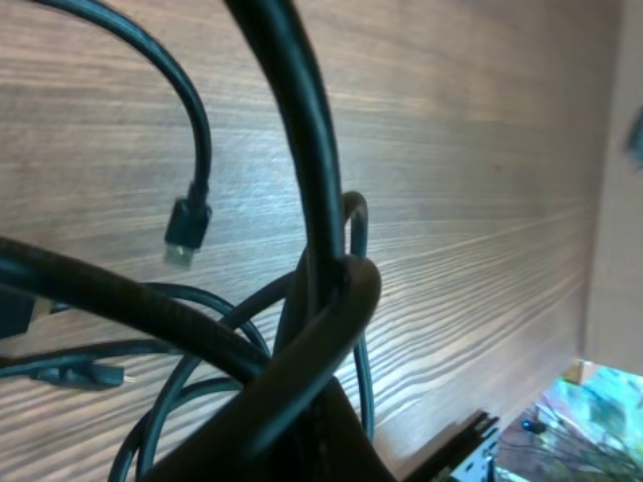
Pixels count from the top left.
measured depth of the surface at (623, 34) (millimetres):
703
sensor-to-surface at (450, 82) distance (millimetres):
388
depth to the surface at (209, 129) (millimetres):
229
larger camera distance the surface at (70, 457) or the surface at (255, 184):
surface at (255, 184)
